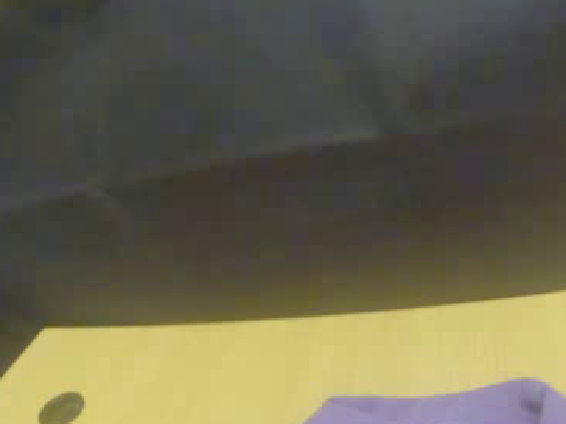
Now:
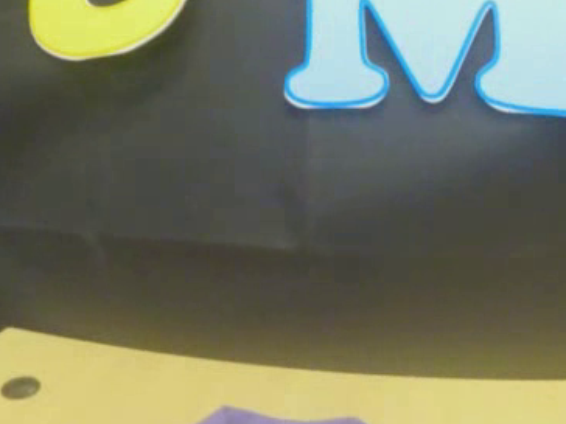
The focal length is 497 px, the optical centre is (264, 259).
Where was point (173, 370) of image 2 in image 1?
[258, 345]
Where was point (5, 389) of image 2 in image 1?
[44, 415]
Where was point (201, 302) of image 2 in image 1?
[270, 245]
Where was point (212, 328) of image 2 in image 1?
[295, 277]
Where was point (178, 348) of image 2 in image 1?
[258, 312]
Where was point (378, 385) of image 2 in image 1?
[537, 308]
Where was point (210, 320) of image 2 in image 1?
[290, 267]
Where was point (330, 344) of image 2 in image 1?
[464, 268]
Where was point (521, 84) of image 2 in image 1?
out of view
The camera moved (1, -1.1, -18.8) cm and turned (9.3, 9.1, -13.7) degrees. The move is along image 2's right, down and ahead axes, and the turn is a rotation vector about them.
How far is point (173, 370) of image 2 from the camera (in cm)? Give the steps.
In image 1: (258, 345)
Lens distortion: too large to triangulate
Depth by eye ~ 62.0 cm
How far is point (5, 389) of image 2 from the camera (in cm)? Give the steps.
In image 1: (44, 415)
Lens distortion: too large to triangulate
Depth by eye ~ 56.3 cm
